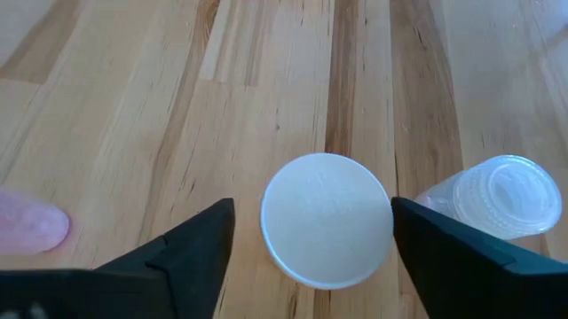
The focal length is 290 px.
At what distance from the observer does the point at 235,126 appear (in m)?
0.178

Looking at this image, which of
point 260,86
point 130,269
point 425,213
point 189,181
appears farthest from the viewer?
point 260,86

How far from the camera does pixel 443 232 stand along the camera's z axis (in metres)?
0.075

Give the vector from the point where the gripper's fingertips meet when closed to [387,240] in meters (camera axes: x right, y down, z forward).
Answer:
(0.022, 0.008, -0.014)

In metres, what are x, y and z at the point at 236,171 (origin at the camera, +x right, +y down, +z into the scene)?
(-0.031, 0.006, 0.167)

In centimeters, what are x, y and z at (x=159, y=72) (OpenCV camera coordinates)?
(-8.7, -5.9, 18.9)

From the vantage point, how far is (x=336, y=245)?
0.092m

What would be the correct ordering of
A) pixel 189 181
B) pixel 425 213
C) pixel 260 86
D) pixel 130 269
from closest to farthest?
1. pixel 130 269
2. pixel 425 213
3. pixel 189 181
4. pixel 260 86

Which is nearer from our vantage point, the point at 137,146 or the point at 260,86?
the point at 137,146

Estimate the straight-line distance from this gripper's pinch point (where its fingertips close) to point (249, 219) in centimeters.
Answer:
6.0

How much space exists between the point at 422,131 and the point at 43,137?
0.763 feet

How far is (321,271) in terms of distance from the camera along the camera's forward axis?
0.291 ft

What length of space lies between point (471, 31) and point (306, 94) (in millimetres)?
147

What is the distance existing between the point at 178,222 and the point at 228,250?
70 mm

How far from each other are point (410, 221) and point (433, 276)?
1.7 centimetres

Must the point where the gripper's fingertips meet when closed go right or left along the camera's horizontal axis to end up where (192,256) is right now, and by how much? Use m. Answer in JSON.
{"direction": "left", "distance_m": 0.034}

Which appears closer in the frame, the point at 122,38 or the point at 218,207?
the point at 218,207

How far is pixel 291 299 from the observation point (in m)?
0.143

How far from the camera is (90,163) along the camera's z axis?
0.163m

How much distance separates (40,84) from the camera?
0.180 metres

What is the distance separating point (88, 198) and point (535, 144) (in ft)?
0.906

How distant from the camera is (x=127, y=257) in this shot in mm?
62

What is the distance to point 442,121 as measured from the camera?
0.621 feet

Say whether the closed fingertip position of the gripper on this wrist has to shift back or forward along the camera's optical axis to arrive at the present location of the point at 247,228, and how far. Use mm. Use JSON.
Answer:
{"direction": "forward", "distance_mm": 46}

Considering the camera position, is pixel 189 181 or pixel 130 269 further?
pixel 189 181

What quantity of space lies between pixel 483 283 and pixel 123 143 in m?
0.180

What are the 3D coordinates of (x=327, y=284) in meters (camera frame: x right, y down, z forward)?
(0.011, 0.038, 0.088)
